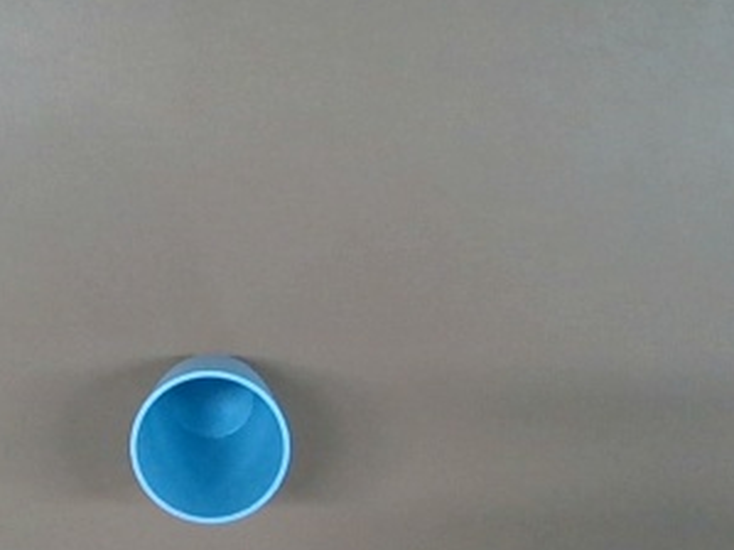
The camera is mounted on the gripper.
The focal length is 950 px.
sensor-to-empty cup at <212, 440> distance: 0.557 m
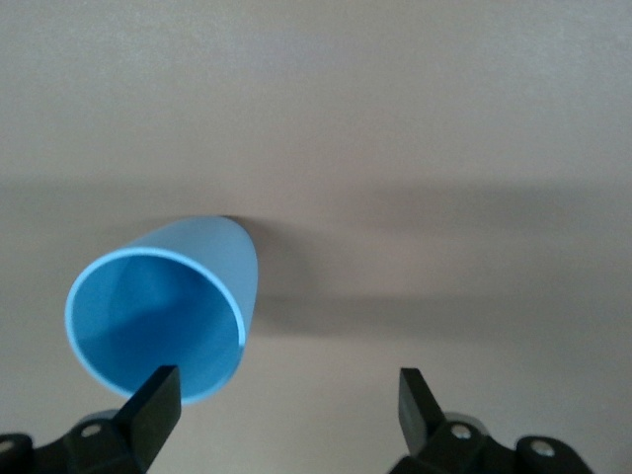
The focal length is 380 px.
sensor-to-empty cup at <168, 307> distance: 0.238 m
